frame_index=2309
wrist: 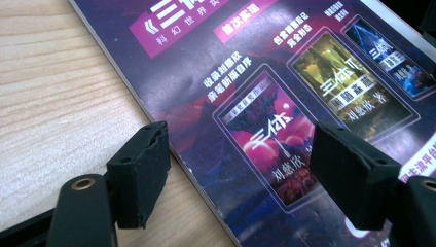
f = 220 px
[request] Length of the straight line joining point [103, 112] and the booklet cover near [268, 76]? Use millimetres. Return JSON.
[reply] {"result_mm": 81}
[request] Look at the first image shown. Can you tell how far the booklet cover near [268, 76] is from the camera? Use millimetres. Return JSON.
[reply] {"result_mm": 106}
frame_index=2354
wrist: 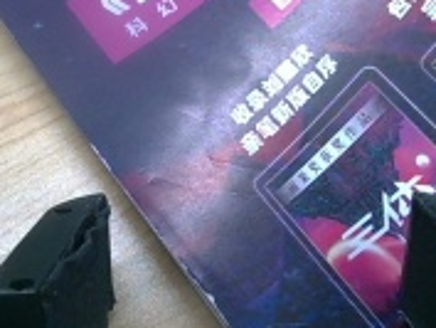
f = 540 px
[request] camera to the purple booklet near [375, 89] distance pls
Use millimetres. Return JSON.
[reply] {"result_mm": 109}
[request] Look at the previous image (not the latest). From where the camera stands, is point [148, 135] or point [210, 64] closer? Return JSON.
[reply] {"result": "point [148, 135]"}
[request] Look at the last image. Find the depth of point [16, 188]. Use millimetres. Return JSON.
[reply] {"result_mm": 115}
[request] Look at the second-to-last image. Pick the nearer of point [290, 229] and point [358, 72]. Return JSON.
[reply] {"result": "point [290, 229]"}
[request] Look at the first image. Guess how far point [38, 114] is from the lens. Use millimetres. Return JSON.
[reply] {"result_mm": 97}
